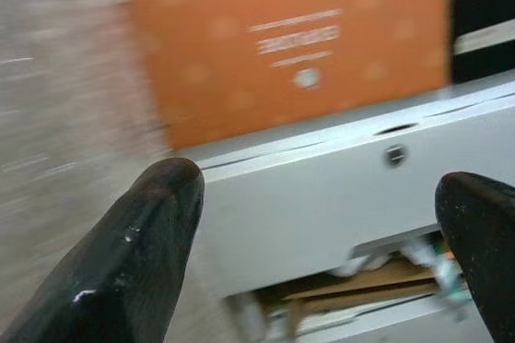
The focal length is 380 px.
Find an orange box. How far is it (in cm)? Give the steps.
Location: (251, 51)
Endpoints: (148, 72), (447, 7)
Span in the image = √((447 − 148)² + (72 − 7)²) = 306 px
Real span ≈ 26.8 cm
Depth = focal length × real span / span in the image = 380 × 26.8 / 306 = 33.3 cm
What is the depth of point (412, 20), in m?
0.335
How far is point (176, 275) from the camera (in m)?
0.082
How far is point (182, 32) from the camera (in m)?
0.305
